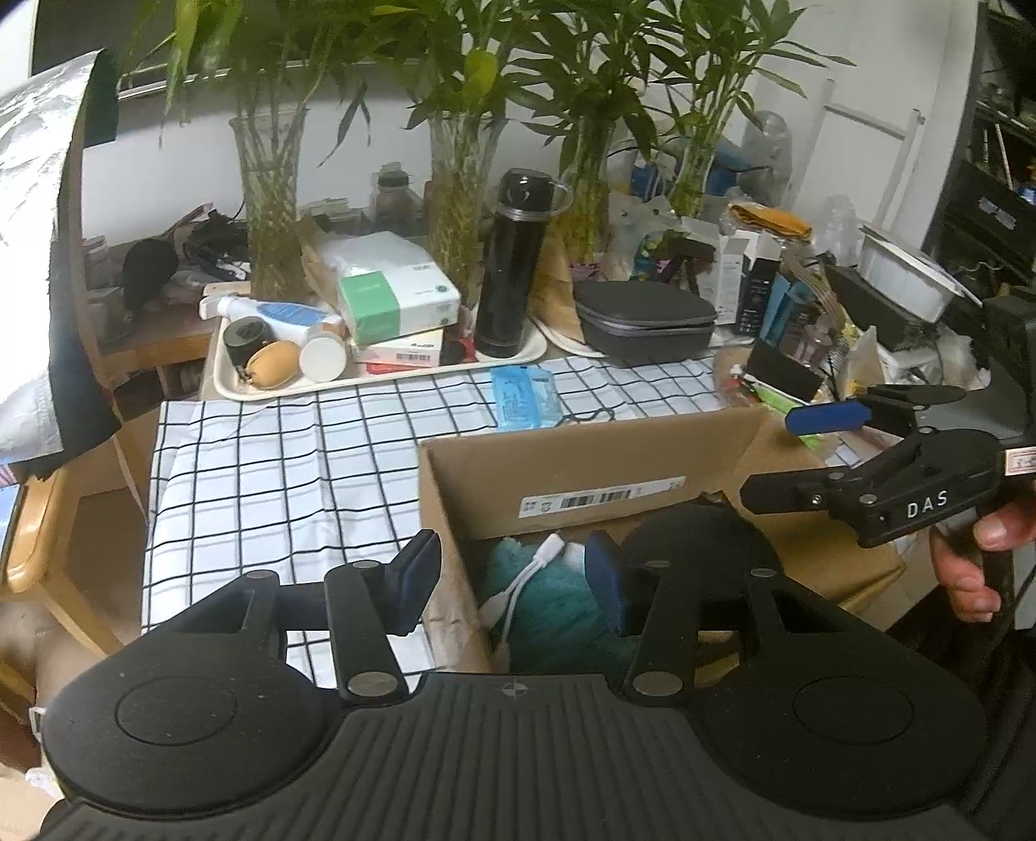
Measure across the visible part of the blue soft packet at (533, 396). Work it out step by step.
Actual size: about 7.7 cm
Endpoints: (495, 401), (557, 393)
Size in pixels = sqrt((557 - 495)^2 + (401 - 393)^2) = 63 px
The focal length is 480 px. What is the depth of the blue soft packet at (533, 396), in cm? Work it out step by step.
Depth = focal length * actual size / size in pixels = 480 * 7.7 / 63 = 58.7 cm
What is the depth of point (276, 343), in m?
0.511
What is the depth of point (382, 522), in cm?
40.7
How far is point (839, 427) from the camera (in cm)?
25.0
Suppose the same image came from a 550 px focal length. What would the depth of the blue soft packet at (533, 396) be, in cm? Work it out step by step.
Depth = focal length * actual size / size in pixels = 550 * 7.7 / 63 = 67.2 cm
